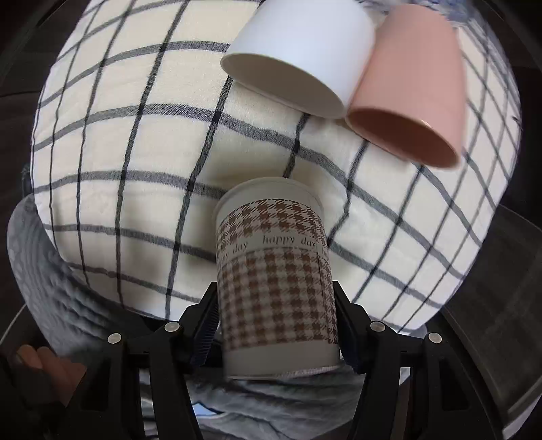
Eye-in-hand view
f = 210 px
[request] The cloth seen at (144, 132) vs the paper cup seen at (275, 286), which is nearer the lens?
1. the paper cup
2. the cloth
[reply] 1
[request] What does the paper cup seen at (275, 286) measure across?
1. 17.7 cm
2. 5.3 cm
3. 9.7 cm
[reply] 2
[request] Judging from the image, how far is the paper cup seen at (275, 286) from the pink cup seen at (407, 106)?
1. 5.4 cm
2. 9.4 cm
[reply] 2
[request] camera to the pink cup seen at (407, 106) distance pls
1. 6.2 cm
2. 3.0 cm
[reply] 1
